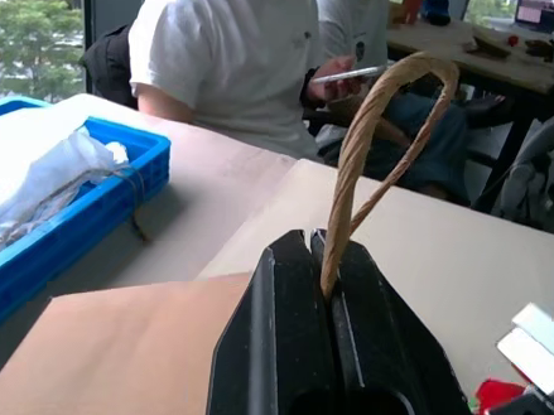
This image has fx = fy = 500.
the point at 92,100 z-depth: 0.793 m
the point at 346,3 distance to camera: 1.257 m
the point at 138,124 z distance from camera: 0.749 m
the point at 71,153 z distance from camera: 0.455 m
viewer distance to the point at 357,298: 0.069 m
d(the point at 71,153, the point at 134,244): 0.106 m
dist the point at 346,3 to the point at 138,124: 0.744 m
